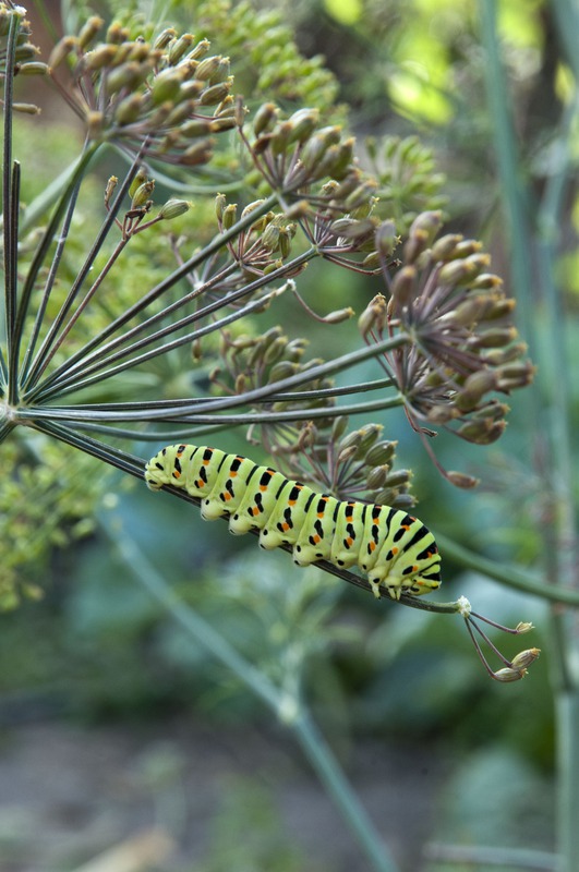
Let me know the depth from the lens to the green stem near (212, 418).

17.4 centimetres.

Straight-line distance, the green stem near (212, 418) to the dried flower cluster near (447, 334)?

3.1 centimetres.

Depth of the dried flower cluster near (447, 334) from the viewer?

17.0 centimetres.

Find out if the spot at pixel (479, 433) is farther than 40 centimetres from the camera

No.

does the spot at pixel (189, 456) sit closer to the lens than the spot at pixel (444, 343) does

No.

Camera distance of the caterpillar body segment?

19.6 centimetres.

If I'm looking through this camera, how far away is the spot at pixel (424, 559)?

19.2 centimetres.

